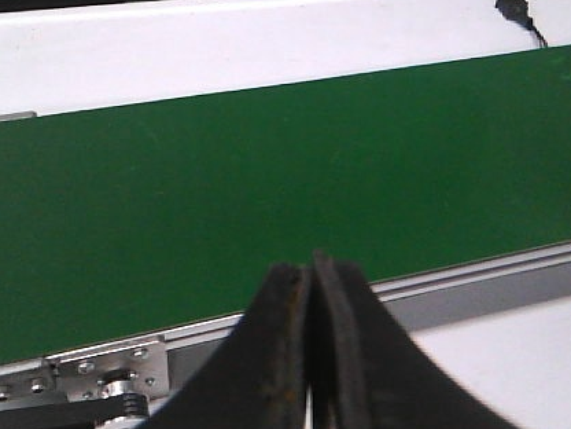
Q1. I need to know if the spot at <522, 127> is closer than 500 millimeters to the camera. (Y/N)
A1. Y

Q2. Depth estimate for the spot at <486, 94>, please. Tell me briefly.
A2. The spot at <486, 94> lies at roughly 426 millimeters from the camera.

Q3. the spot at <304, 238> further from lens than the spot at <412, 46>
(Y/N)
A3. N

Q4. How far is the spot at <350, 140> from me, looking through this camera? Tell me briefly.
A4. From the lens, the spot at <350, 140> is about 397 millimeters away.

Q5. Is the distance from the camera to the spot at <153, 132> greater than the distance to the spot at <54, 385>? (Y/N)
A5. Y

